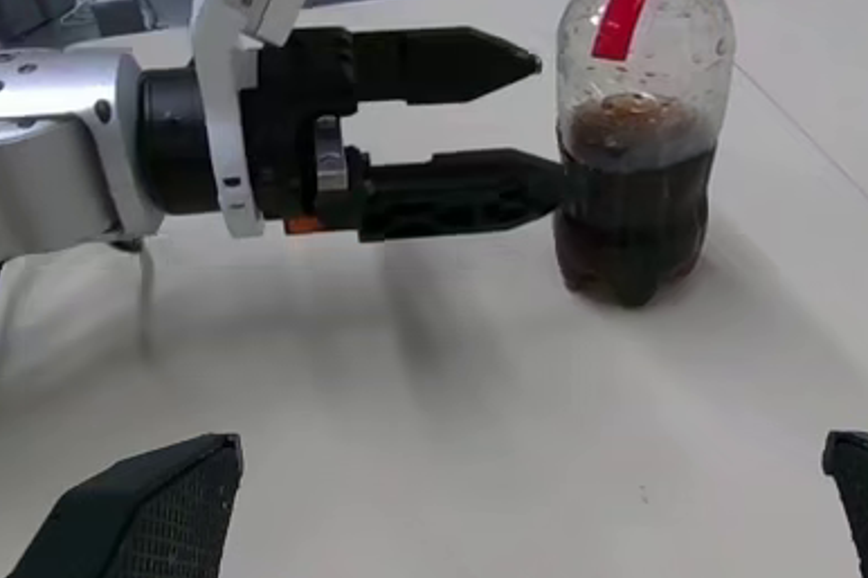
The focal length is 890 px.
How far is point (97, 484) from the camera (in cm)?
8.0
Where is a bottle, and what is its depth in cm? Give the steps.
Pixel: (644, 39)
Opposite edges: (559, 77), (730, 81)
Size in pixels = sqrt((730 - 559)^2 + (81 - 77)^2) = 171 px
Real size: about 6.0 cm
Depth = focal length * real size / size in pixels = 890 * 6.0 / 171 = 31.2 cm
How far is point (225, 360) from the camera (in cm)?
35.0
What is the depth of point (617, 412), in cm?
31.4
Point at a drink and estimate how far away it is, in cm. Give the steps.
Pixel: (628, 221)
Opposite edges: (621, 304), (644, 96)
Size in pixels = sqrt((644 - 621)^2 + (304 - 96)^2) = 209 px
Real size: about 8.0 cm
Depth = focal length * real size / size in pixels = 890 * 8.0 / 209 = 34.1 cm
